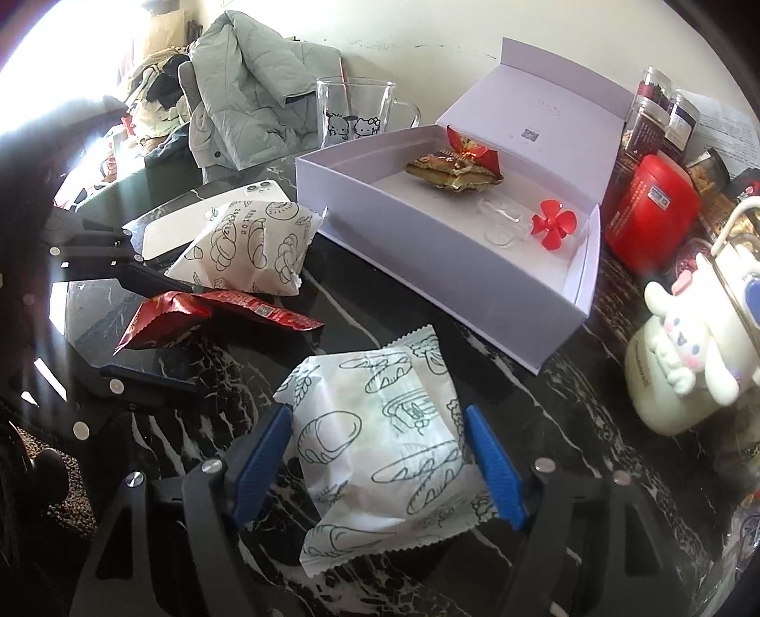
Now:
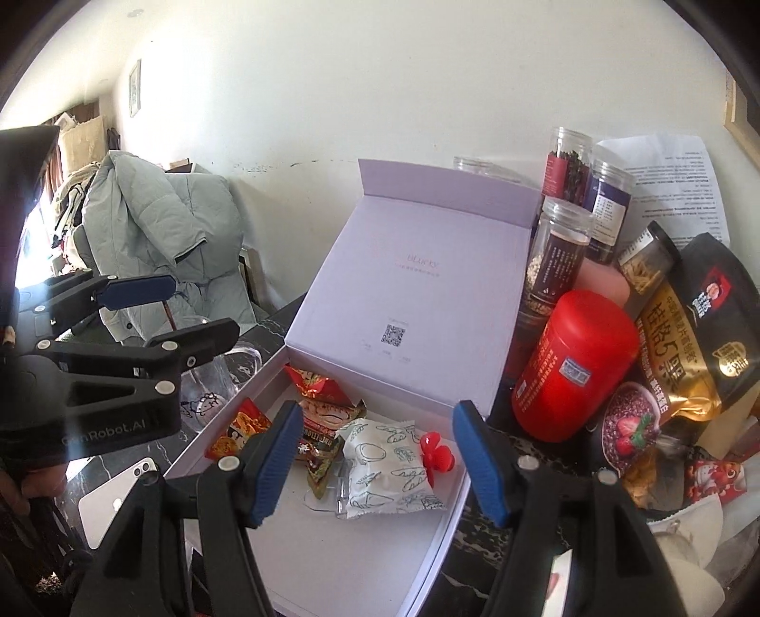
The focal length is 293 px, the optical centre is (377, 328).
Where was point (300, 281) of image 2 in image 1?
hidden
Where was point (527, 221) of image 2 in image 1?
[622, 115]
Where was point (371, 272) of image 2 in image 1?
[510, 100]
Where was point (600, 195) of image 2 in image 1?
[674, 112]
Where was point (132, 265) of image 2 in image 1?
[240, 97]
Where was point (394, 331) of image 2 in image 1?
[531, 133]
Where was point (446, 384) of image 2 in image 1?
[570, 173]
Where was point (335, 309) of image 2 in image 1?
[483, 112]
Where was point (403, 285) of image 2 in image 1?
[535, 113]
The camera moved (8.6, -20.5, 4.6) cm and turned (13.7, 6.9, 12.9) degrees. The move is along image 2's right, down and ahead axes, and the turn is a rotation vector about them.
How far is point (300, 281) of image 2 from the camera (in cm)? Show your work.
Match in image 1: hidden, so can't triangulate
Estimated depth ≈ 78.8 cm
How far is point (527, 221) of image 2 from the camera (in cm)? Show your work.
Match in image 1: (622, 115)
Lens distortion: too large to triangulate
Estimated depth ≈ 29.7 cm
